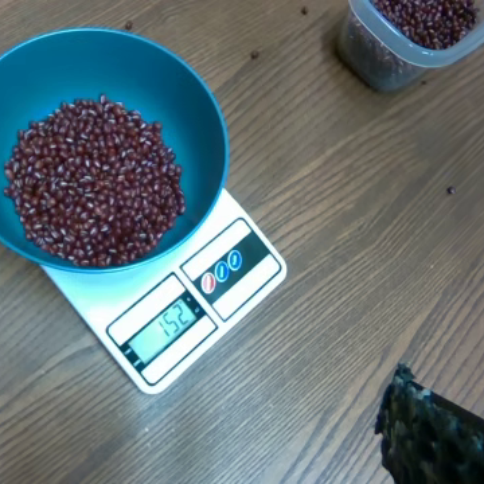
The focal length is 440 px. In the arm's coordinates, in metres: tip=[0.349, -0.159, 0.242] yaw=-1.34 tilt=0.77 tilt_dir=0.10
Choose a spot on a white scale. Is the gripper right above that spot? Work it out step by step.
White scale: at (159, 309)
Spot straight below the gripper: (133, 387)
Offset right in the image ≈ 0.016 m
Offset up in the image ≈ 0.056 m
Image right, in the arm's axes = (cos(yaw), sin(yaw)) = (cos(-1.34), sin(-1.34)) = (0.229, -0.973)
Image up, in the arm's axes = (-sin(yaw), cos(yaw)) = (0.973, 0.229)
Move = offset right * image right + offset up * image up = 0.016 * (0.229, -0.973) + 0.056 * (0.973, 0.229) = (0.058, -0.003) m
Target = tip + move = (0.349, -0.159) + (0.058, -0.003) = (0.407, -0.162) m
Distance to move = sqrt(0.058^2 + (-0.003)^2) = 0.058 m
Lined up (within 0.02 m)? 0.058 >= 0.02, so no
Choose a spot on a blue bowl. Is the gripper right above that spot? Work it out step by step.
Blue bowl: at (78, 62)
Spot straight below the gripper: (133, 387)
Offset right in the image ≈ -0.052 m
Offset up in the image ≈ 0.222 m
Image right, in the arm's axes = (cos(yaw), sin(yaw)) = (cos(-1.34), sin(-1.34)) = (0.229, -0.973)
Image up, in the arm's axes = (-sin(yaw), cos(yaw)) = (0.973, 0.229)
Move = offset right * image right + offset up * image up = -0.052 * (0.229, -0.973) + 0.222 * (0.973, 0.229) = (0.204, 0.101) m
Target = tip + move = (0.349, -0.159) + (0.204, 0.101) = (0.553, -0.058) m
Distance to move = sqrt(0.204^2 + 0.101^2) = 0.228 m
Lined up (within 0.02 m)? 0.228 >= 0.02, so no
